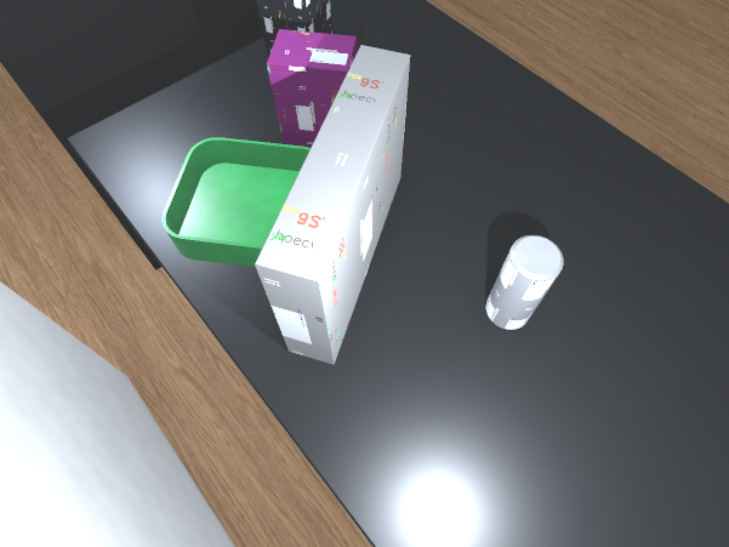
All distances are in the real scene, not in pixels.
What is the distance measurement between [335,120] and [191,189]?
0.292 metres

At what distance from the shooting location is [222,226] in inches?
27.10

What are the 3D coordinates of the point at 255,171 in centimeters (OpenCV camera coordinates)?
(-15.6, -14.6, 73.2)

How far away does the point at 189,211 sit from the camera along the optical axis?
2.297ft

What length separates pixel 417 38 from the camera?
87.3 centimetres

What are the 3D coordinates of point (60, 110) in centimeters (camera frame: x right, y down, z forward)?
(-58.3, -31.1, 98.4)

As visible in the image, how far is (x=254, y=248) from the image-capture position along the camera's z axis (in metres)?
0.616

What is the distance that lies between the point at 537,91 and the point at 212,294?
585 millimetres

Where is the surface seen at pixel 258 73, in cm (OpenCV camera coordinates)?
(-17.3, -32.7, 83.4)

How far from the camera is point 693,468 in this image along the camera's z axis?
1.780ft

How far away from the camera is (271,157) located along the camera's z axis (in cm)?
71.4

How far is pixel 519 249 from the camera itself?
51.5 centimetres

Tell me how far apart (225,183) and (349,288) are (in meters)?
0.278

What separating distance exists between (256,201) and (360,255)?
0.685 feet

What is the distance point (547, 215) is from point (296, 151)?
352 millimetres

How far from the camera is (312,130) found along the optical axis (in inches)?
27.50

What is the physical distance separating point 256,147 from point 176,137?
0.153 meters

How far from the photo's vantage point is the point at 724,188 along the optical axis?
162.1 centimetres
